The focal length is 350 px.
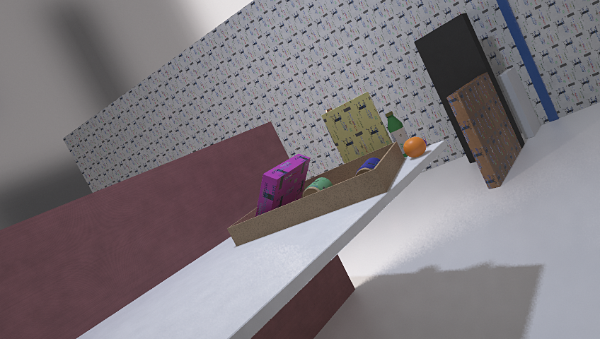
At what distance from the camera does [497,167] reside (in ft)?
8.041

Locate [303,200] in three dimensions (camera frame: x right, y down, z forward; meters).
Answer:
(0.012, 0.099, 1.137)

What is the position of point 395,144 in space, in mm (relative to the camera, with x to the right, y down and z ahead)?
(362, -95, 1337)

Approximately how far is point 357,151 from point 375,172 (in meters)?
0.442

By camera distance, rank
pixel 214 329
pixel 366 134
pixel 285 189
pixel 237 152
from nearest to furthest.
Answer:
1. pixel 214 329
2. pixel 285 189
3. pixel 366 134
4. pixel 237 152

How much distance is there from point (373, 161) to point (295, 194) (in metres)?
0.382

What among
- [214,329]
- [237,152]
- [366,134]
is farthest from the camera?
[237,152]

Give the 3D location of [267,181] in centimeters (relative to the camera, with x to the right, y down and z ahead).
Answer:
(-11.1, 4.0, 121.9)

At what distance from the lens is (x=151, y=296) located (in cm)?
119.1

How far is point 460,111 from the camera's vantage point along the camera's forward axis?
93.78 inches

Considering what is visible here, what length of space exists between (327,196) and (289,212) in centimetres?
15.0

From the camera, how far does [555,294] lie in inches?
49.07

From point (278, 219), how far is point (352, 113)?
53.8 centimetres

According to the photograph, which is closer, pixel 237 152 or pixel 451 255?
pixel 237 152

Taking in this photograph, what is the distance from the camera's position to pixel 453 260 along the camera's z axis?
5.869 ft

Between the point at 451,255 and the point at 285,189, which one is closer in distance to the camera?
the point at 285,189

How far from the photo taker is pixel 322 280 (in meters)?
1.852

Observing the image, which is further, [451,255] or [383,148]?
[451,255]

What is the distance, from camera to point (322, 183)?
1.299 m

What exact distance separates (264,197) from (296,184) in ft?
0.671

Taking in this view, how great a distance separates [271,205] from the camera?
1.241m

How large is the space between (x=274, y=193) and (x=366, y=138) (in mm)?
463

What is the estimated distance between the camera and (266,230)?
48.39 inches
